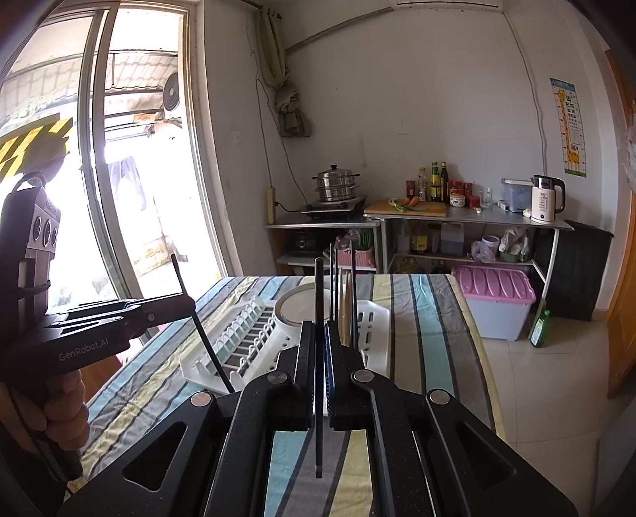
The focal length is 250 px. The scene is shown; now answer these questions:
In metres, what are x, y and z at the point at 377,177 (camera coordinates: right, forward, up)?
(0.419, 1.558, 0.606)

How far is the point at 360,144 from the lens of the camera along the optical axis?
4.987 feet

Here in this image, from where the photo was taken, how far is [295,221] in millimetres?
1499

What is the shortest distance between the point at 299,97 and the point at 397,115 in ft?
2.426

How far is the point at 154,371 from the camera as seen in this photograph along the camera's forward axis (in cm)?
40.8

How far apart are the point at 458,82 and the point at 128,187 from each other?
10.175ft

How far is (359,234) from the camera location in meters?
1.379

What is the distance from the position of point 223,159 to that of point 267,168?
1.141 ft

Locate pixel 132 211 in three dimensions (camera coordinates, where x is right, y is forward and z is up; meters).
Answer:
(-2.015, 2.090, 0.608)

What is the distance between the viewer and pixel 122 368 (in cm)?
41.1

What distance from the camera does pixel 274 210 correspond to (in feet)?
5.022

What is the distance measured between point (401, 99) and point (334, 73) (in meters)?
0.518

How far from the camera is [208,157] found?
1.175 m

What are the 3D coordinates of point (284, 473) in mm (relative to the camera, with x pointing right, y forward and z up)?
(-40, 222, -257)

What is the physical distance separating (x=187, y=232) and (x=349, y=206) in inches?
92.77

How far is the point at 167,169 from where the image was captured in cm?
249.1

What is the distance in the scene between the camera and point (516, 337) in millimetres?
1042

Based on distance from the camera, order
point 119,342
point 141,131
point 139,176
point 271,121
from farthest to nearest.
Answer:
point 141,131 > point 139,176 > point 271,121 > point 119,342

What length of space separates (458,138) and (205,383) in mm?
1700

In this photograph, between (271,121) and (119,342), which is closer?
(119,342)

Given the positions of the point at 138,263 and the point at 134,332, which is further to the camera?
the point at 138,263

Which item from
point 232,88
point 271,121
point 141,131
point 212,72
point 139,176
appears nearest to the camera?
point 212,72
